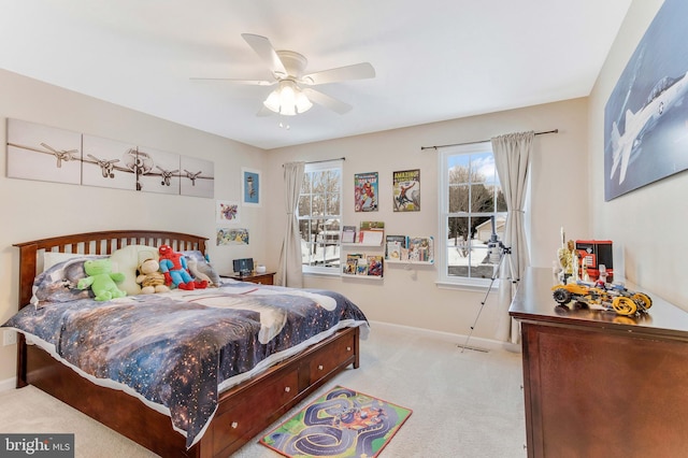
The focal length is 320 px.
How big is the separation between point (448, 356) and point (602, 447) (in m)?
2.35

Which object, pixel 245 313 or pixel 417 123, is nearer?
pixel 245 313

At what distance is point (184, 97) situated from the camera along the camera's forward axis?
308cm

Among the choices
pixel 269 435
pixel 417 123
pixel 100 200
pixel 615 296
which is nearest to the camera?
pixel 615 296

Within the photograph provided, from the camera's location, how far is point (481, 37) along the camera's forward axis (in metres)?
2.11

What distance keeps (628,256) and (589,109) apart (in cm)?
183

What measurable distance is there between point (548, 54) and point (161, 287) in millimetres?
3634

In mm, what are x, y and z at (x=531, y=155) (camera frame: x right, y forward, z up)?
(1896, 3244, 744)

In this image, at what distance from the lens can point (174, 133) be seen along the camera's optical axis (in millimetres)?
3781

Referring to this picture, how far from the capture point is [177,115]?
355 centimetres

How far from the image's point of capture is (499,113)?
3.44 m

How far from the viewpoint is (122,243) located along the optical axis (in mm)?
3281

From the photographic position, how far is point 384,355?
3.25m

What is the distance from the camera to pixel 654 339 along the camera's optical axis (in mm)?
901

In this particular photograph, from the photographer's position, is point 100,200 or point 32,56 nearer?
point 32,56

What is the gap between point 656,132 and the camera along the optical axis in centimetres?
133

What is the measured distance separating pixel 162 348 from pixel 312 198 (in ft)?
11.0

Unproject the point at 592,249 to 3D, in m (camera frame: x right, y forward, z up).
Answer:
(1.51, 1.95, -0.13)

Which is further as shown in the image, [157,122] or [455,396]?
[157,122]

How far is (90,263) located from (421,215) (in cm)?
328

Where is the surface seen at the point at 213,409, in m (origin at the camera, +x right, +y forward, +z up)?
(-0.63, 1.55, -0.87)

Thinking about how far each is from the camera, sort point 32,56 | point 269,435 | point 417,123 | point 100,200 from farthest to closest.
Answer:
1. point 417,123
2. point 100,200
3. point 32,56
4. point 269,435

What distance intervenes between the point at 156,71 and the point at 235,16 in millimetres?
1091
